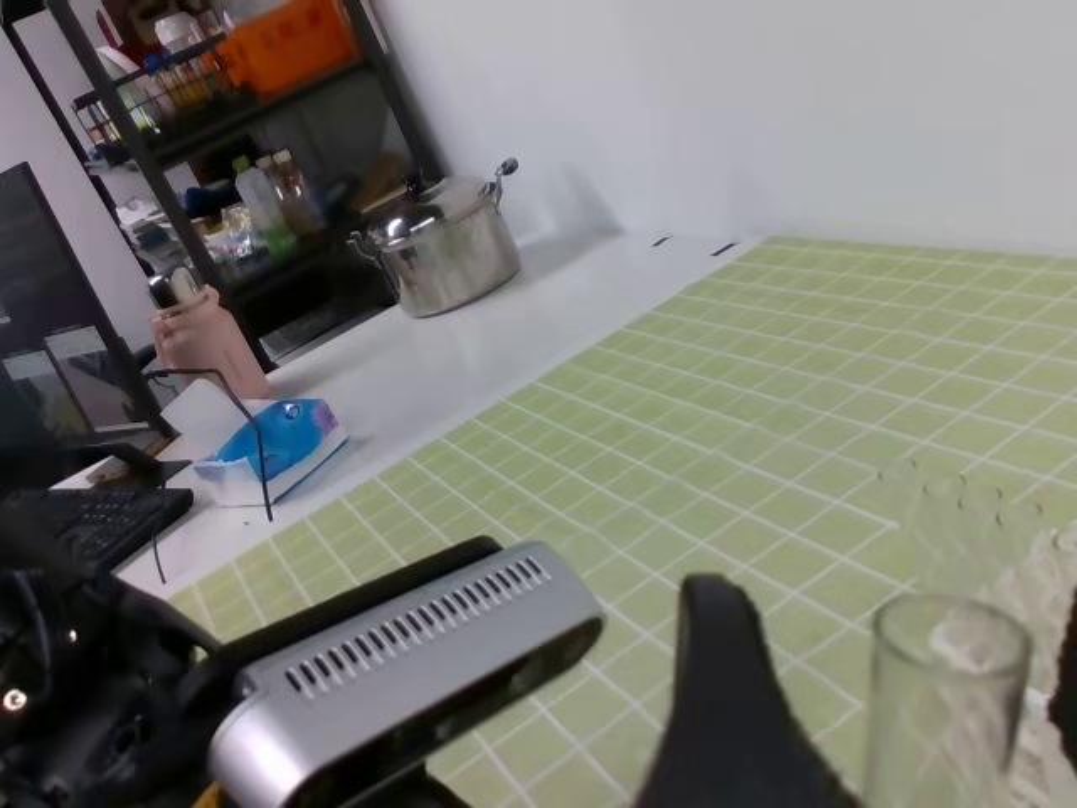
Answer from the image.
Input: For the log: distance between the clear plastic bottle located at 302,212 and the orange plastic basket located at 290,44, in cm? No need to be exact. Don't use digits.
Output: twenty-eight centimetres
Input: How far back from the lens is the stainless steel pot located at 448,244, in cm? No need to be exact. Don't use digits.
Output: one hundred thirty-five centimetres
